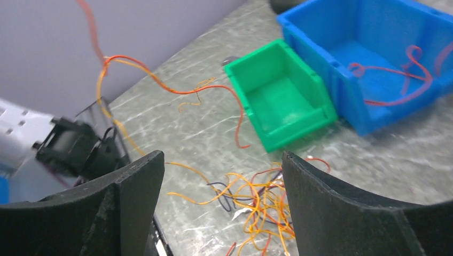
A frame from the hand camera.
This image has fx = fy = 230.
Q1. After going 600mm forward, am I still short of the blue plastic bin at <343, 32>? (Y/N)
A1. N

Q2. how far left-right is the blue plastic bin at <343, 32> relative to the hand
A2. 232mm right

